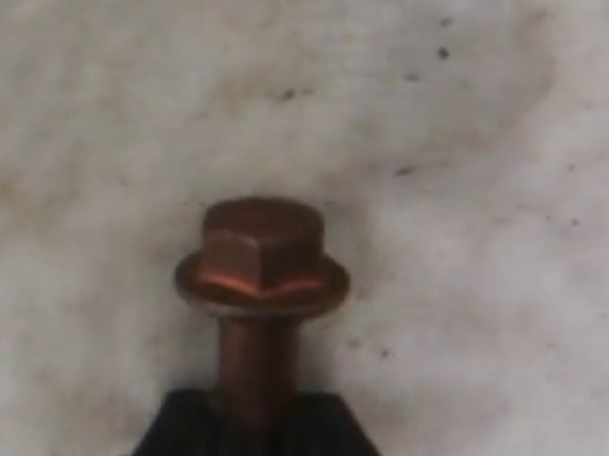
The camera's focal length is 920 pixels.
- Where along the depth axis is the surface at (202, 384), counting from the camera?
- Approx. 0.118 metres
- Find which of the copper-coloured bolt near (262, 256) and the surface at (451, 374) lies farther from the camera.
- The surface at (451, 374)
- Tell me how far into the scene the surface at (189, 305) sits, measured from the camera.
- Approx. 0.114 metres
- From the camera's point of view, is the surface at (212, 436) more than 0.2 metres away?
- No
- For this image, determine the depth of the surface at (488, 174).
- Approx. 0.116 metres
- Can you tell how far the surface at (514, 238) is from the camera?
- Approx. 0.120 metres
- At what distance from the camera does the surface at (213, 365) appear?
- Approx. 0.117 metres
